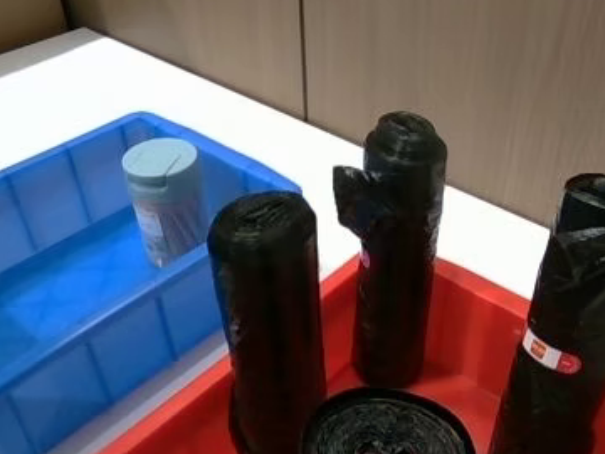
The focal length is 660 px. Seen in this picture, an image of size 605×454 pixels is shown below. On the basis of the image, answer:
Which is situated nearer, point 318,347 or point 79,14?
point 318,347

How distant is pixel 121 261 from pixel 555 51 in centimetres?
33.7

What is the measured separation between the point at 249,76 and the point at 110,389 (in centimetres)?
39.7

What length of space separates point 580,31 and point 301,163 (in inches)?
10.07

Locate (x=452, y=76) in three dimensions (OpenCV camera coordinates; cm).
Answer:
(11.6, -11.5, 51.2)

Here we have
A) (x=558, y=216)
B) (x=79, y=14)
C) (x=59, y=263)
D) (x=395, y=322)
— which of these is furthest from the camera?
(x=79, y=14)

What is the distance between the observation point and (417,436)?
0.172 meters

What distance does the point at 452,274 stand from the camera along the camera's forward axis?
0.364m

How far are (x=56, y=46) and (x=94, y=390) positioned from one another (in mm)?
569

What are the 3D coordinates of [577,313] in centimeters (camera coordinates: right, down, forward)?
(11.3, 3.6, 26.4)

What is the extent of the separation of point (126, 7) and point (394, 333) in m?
0.573

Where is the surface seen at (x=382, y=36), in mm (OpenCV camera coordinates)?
(65, -153, 543)

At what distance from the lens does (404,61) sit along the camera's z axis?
0.538 meters

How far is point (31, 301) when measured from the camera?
18.04 inches

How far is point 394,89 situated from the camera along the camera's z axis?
0.560m

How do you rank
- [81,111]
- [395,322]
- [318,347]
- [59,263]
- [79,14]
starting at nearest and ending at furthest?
[318,347], [395,322], [59,263], [81,111], [79,14]

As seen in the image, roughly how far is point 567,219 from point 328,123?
1.293ft

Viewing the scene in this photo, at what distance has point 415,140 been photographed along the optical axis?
11.84 inches

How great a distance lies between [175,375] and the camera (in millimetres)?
403

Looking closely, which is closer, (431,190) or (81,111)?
(431,190)

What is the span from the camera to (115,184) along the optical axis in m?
0.525

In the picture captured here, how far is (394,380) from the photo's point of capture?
0.381 meters
